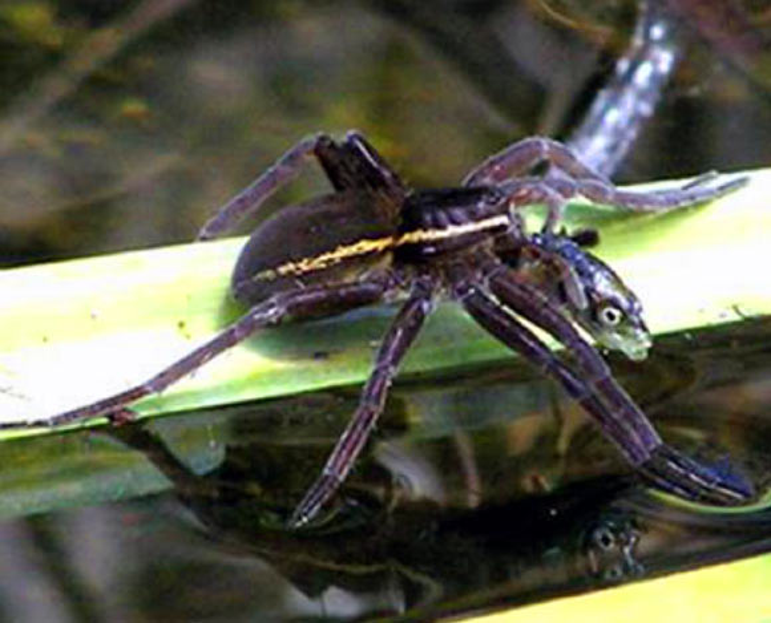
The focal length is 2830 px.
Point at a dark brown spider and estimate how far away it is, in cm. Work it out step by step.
Location: (455, 265)
Opposite edges: (205, 238), (641, 323)
Span in the image = √((641 − 205)² + (323 − 238)²) = 444 px
True span ≈ 3.1 cm
Distance = focal length × true span ÷ span in the image = 2830 × 3.1 ÷ 444 = 19.8 cm
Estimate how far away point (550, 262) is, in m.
0.197
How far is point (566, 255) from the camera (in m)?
0.196
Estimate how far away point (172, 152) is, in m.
0.248
